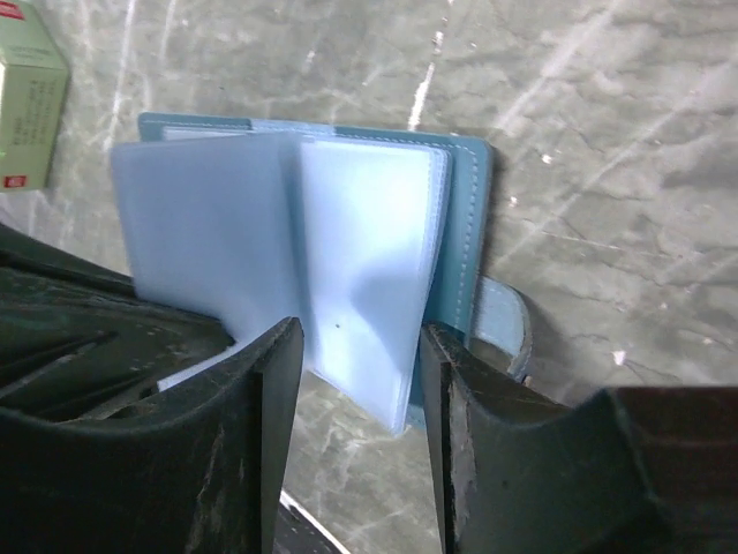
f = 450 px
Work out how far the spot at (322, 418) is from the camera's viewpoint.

0.210m

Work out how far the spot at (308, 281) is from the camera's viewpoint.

0.171m

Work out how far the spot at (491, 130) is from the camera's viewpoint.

0.130m

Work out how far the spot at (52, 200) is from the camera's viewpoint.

0.333m

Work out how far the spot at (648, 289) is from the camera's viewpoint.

0.117m

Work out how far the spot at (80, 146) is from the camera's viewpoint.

0.283m

